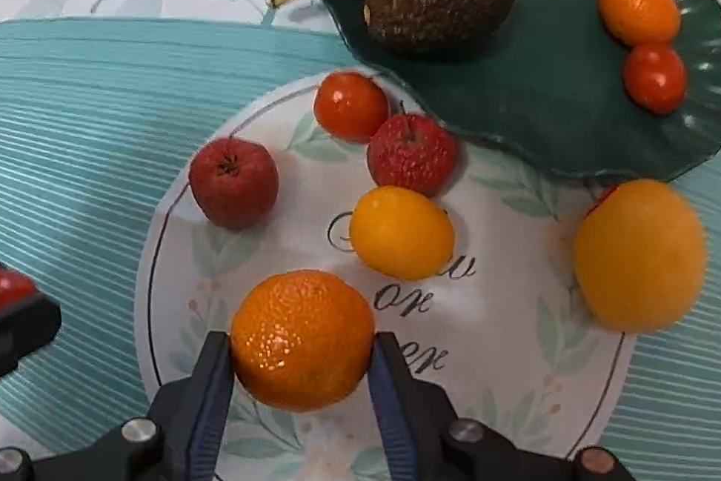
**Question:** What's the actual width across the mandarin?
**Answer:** Just about 38 mm.

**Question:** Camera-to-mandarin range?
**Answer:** Roughly 108 mm from the viewpoint.

